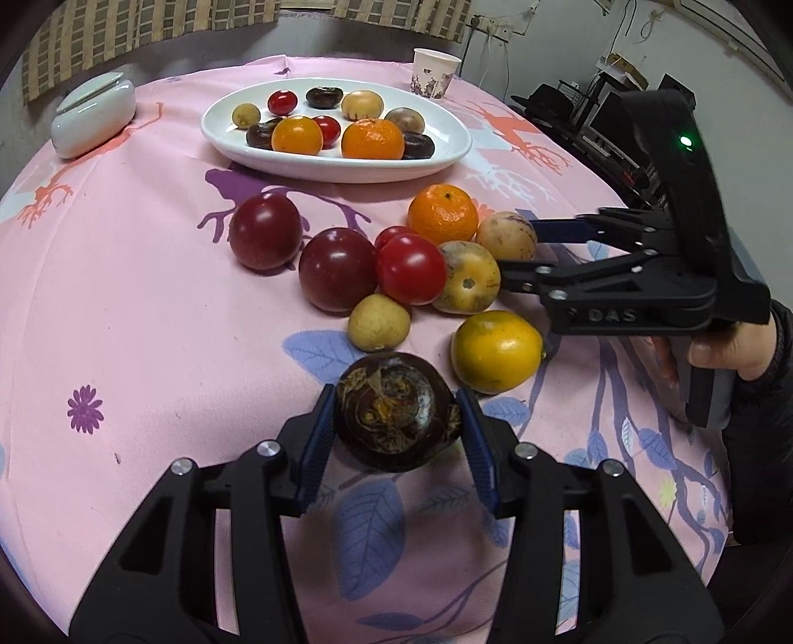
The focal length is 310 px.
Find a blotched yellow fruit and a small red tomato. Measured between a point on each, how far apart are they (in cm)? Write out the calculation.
Blotched yellow fruit: at (496, 349), depth ≈ 11.8 cm
Small red tomato: at (411, 267), depth ≈ 12.3 cm
Offset in the image plane ≈ 4.8 cm
Depth offset = 12.3 - 11.8 = 0.5 cm
Total distance = √(offset in the image plane² + depth offset²) = √(4.8² + 0.5²) = 4.8 cm
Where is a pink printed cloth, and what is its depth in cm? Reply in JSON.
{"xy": [144, 351], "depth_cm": 10.8}
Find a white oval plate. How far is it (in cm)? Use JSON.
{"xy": [450, 137], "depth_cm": 26.7}
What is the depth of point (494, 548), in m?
0.10
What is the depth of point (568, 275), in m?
0.12
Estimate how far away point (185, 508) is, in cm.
4.7
